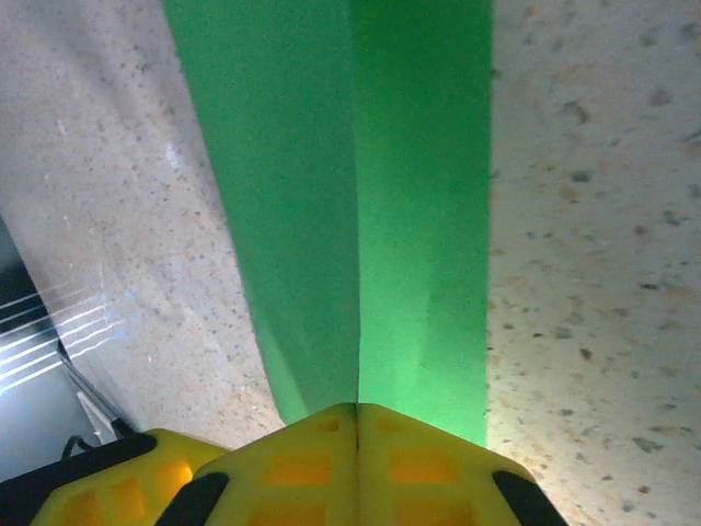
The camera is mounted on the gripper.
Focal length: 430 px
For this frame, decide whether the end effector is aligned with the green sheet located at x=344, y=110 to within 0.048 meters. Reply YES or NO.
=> NO
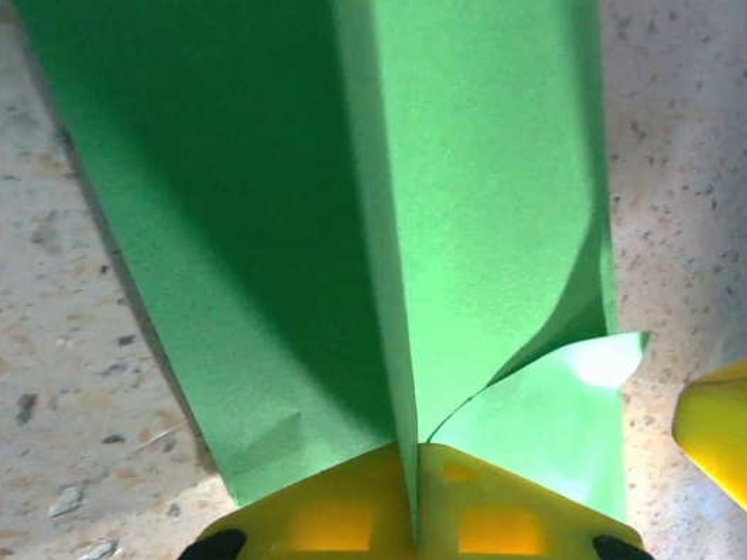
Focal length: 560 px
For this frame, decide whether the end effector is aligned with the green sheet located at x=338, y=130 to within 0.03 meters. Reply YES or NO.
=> NO
